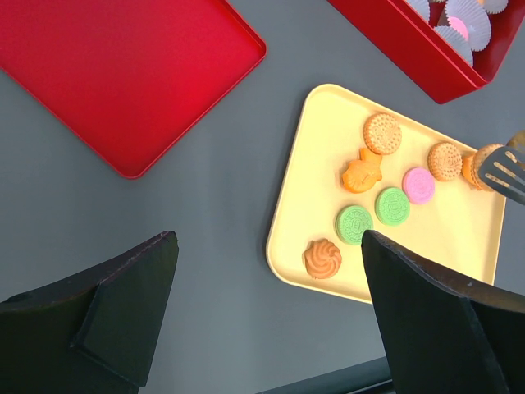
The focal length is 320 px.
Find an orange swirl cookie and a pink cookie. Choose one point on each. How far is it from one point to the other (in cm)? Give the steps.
Orange swirl cookie: pixel (323, 258), depth: about 33.3 cm
Pink cookie: pixel (418, 180), depth: about 38.4 cm
Gap in the image plane: about 15.0 cm
Depth gap = 38.4 - 33.3 = 5.1 cm
Total distance = sqrt(gap in the image plane^2 + depth gap^2) = sqrt(15.0^2 + 5.1^2) = 15.8 cm
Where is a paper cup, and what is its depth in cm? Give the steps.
Pixel: (463, 47)
Opposite edges: (441, 26), (473, 57)
Apparent size = sqrt((473 - 441)^2 + (57 - 26)^2) = 45 px
Physical size: about 5.6 cm
Distance from the camera = focal length * physical size / apparent size = 320 * 5.6 / 45 = 39.8 cm
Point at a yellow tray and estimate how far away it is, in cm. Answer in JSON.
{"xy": [454, 230], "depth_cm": 40.5}
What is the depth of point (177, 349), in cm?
29.6
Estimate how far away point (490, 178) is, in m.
0.31
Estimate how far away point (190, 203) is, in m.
0.31
